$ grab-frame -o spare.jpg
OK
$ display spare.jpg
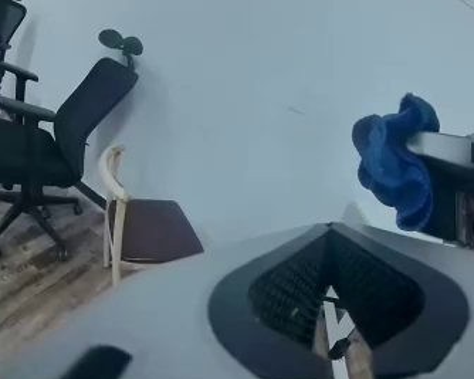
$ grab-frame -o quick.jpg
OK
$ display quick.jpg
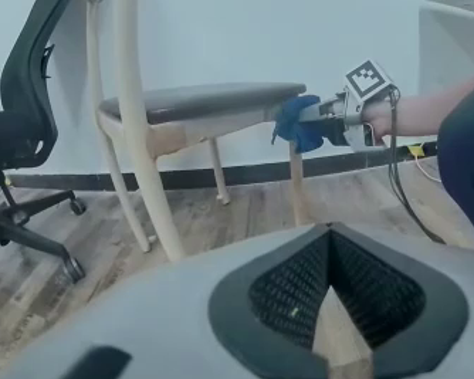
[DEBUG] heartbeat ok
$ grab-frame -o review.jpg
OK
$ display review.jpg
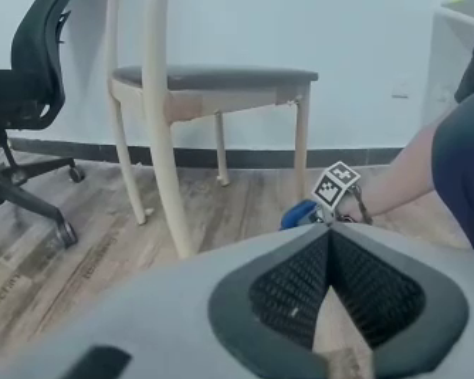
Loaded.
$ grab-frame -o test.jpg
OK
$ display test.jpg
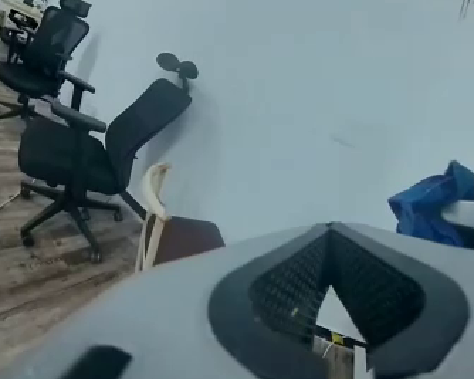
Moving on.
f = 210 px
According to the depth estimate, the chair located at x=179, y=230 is 106.9 cm from the camera.
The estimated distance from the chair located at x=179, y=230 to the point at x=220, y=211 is 31.9 cm.
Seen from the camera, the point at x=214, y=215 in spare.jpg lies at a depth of 136.7 cm.
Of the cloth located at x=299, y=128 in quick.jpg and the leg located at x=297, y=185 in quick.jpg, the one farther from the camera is the leg.
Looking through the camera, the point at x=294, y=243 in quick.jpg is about 9.9 cm away.
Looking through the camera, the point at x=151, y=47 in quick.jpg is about 73.8 cm away.
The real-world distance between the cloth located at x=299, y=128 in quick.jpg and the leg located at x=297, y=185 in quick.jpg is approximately 20.6 cm.
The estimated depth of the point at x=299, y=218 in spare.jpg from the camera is 124.7 cm.
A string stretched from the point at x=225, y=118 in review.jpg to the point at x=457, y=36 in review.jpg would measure 116.8 cm.
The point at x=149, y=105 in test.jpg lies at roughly 128.9 cm from the camera.
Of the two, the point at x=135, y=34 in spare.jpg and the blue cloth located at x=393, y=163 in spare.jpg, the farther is the point at x=135, y=34 in spare.jpg.
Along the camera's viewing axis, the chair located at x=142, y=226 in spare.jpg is 104.2 cm out.
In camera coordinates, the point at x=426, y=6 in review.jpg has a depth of 42.8 cm.
